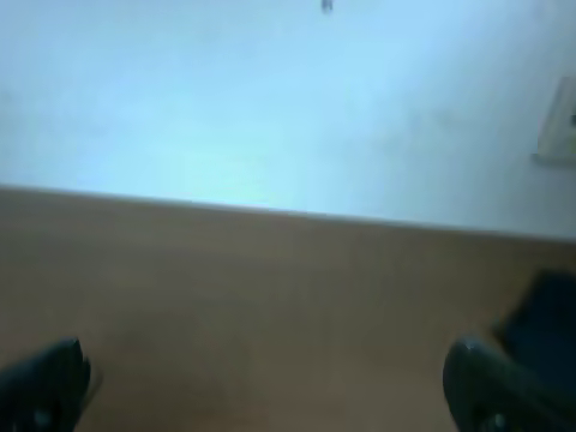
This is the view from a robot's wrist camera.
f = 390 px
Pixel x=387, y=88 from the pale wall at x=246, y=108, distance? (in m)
0.216 m

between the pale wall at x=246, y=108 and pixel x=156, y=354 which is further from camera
the pale wall at x=246, y=108

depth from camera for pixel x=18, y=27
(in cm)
58.1 cm

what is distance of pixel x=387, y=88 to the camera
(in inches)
23.1 in

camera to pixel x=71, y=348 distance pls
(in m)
0.087 m

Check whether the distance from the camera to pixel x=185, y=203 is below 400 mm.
no

